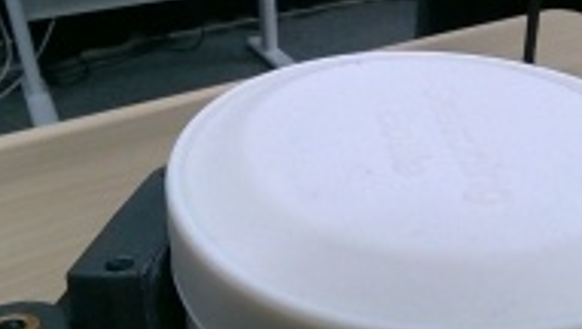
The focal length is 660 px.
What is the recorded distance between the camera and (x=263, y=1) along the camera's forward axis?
2.016 meters

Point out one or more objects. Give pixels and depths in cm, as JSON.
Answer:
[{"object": "round white lidded plastic jar", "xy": [446, 260], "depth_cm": 6.1}]

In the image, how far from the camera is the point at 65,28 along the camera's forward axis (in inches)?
82.38

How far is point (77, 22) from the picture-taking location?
82.66 inches

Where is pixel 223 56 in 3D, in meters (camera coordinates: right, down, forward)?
(-0.213, -0.354, 2.190)

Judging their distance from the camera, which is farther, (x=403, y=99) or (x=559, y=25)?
(x=559, y=25)

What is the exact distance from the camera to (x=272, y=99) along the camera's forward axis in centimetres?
8.9

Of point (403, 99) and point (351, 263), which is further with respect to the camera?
point (403, 99)

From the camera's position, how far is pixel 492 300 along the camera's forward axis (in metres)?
0.057

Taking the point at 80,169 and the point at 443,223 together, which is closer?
the point at 443,223

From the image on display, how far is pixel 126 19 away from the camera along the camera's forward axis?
218.3cm

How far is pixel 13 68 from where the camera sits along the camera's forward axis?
205.2 cm

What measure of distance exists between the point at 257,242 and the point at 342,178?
0.014m

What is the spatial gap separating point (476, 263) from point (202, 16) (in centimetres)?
233.6

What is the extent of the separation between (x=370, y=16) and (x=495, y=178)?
2453 millimetres

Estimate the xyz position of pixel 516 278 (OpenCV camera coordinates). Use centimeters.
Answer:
(2.1, 1.0, 5.9)

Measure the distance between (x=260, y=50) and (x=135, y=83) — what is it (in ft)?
1.347

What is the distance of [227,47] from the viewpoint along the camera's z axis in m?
2.260
